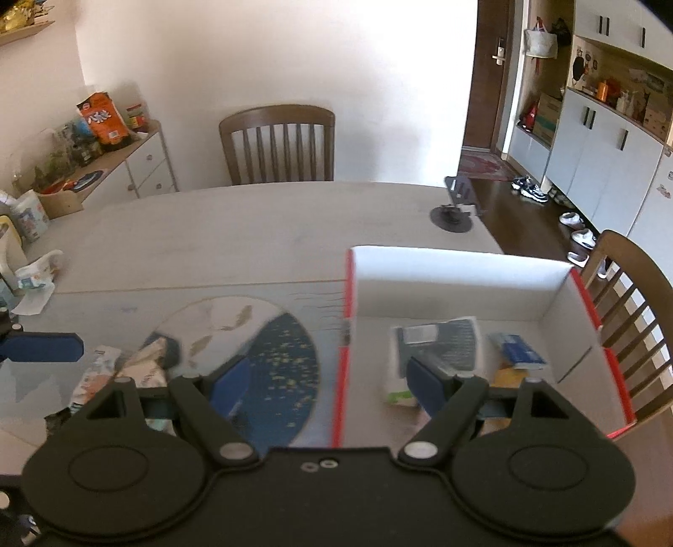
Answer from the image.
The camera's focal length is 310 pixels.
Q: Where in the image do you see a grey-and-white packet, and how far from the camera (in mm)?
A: (437, 341), 296mm
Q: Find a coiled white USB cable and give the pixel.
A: I'd need a view that shows the coiled white USB cable, and this one doesn't.
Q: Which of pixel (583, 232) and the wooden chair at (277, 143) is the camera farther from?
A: pixel (583, 232)
